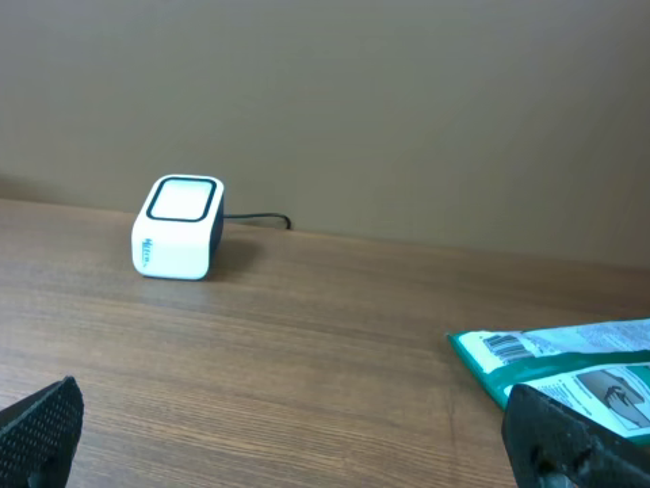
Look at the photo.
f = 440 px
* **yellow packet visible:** no
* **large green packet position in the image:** (595, 358)
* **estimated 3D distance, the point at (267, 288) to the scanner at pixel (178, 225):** 12.2 cm
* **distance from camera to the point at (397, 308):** 48.1 cm
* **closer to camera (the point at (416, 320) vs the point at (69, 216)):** the point at (416, 320)
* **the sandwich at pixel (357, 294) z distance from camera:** not in frame
